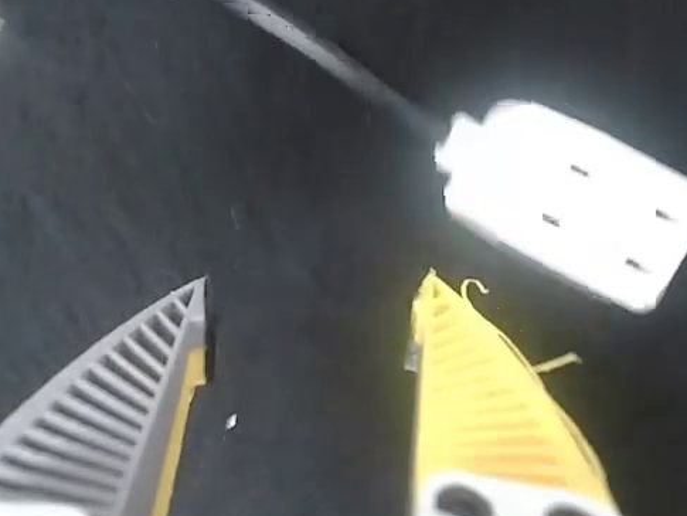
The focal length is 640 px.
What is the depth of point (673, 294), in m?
0.163
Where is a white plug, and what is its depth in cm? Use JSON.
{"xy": [543, 183], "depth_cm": 15.0}
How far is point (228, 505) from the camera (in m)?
0.172
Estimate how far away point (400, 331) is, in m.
0.164
